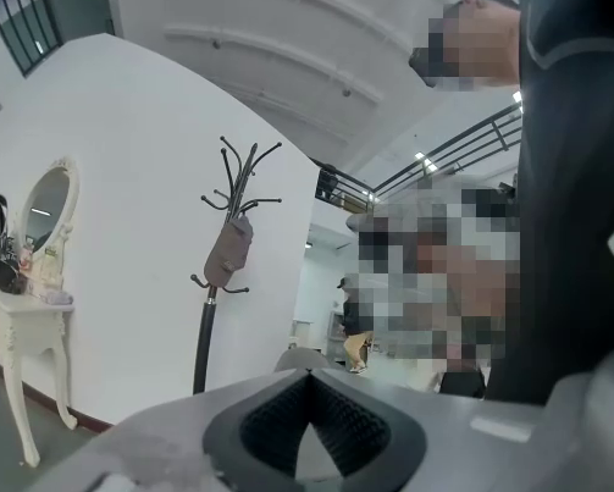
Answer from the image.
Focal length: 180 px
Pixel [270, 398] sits 0.07 m from the camera.
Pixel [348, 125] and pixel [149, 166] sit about 5.41 m from each other.
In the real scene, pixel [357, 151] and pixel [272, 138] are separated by 4.70 m, point to point.
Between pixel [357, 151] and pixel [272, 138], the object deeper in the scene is pixel [357, 151].
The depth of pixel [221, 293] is 0.86 m.
